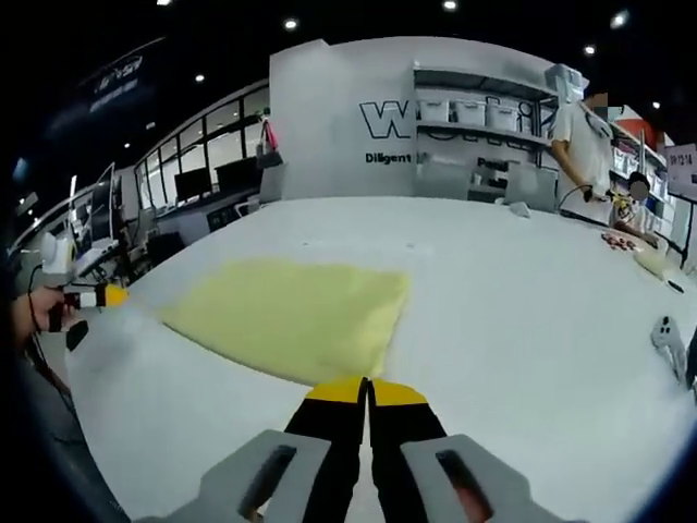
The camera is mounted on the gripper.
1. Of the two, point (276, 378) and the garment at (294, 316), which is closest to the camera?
point (276, 378)
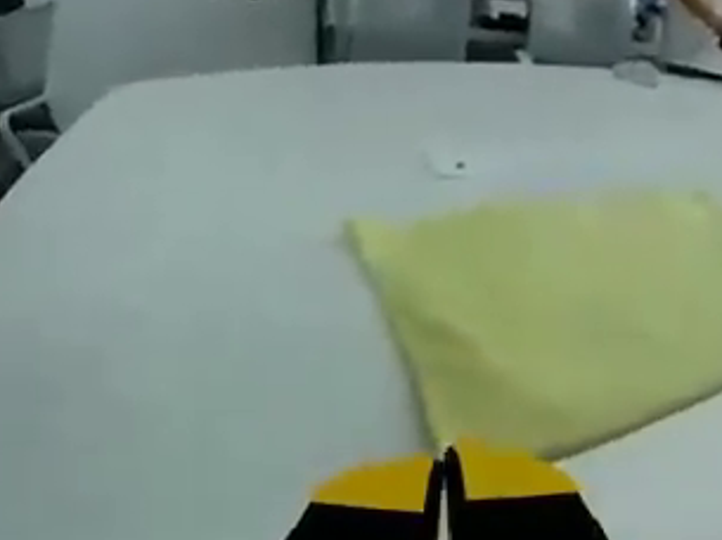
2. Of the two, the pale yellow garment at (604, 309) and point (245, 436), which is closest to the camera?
point (245, 436)
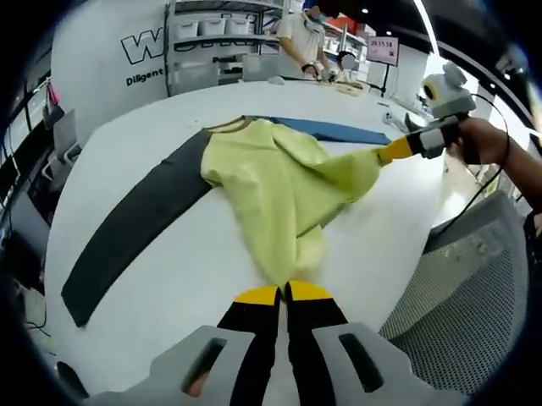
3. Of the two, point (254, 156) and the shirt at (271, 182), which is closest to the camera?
the shirt at (271, 182)
